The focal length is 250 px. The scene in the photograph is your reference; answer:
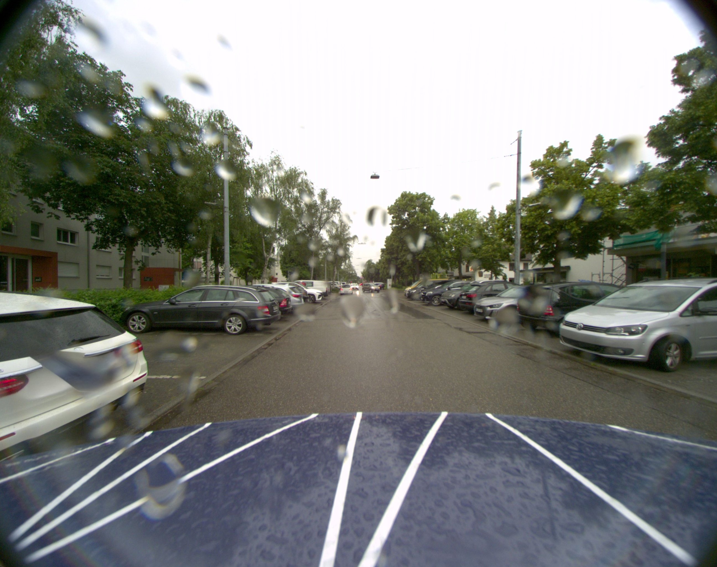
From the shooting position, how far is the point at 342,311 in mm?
14988

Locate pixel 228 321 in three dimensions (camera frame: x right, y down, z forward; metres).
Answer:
(-3.81, 1.02, 7.31)

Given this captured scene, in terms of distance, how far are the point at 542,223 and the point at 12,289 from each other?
31.5 m

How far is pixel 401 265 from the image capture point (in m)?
51.3

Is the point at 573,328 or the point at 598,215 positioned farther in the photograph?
the point at 598,215

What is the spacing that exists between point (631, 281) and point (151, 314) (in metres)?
28.9

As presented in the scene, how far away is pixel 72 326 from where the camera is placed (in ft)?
8.21

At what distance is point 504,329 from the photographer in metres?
9.25

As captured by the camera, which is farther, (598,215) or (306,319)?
(598,215)

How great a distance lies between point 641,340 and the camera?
4.47m

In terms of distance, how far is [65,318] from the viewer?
2575 millimetres

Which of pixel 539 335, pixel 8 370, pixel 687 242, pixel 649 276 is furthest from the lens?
pixel 649 276

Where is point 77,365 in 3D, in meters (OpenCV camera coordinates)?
(-2.61, 0.73, 2.33)

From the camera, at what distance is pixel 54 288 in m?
15.6

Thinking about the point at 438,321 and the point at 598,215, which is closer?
the point at 438,321

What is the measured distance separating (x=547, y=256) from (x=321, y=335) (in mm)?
19533

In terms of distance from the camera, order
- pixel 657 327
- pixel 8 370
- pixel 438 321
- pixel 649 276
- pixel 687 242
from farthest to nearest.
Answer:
pixel 649 276
pixel 687 242
pixel 438 321
pixel 657 327
pixel 8 370

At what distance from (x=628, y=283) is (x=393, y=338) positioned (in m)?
22.6

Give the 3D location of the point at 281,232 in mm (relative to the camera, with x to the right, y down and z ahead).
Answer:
(-9830, -6735, 31680)

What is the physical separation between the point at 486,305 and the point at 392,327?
403 centimetres

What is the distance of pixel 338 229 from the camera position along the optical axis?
46.0 m

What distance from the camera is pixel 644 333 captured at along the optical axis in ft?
14.6

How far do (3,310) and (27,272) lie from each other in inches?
817
